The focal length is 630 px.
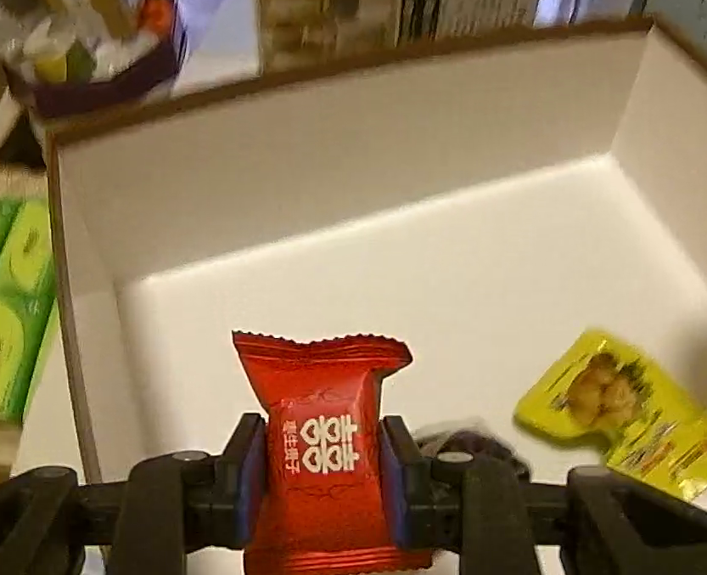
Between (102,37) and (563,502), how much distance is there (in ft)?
3.070

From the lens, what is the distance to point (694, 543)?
0.247 ft

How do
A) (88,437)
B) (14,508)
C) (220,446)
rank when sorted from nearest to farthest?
(14,508), (88,437), (220,446)

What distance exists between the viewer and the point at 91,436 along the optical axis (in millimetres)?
181

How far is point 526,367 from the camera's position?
32.2cm

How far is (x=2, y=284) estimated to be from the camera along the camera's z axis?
561mm

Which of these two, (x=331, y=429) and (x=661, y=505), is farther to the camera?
(x=331, y=429)

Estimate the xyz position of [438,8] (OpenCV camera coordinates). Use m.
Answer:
(0.055, -0.175, 0.369)

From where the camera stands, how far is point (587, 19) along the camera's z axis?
1.019 ft

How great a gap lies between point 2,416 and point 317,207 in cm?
34.7

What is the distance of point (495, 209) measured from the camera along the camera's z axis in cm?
38.4

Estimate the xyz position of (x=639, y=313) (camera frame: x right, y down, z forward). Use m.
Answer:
(0.167, 0.016, 0.343)

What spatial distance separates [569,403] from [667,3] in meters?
0.272

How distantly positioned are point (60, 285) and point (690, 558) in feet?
0.671

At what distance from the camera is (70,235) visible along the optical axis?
23.8cm

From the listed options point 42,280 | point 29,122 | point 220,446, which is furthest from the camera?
point 29,122

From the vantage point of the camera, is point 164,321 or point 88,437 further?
point 164,321

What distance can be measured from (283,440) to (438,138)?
24.0 cm

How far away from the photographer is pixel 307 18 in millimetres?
369

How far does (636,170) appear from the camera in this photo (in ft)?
1.289

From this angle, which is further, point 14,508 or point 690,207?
point 690,207

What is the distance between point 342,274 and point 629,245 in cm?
18.2

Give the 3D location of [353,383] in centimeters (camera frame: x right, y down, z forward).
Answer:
(0.0, 2.3, 15.2)
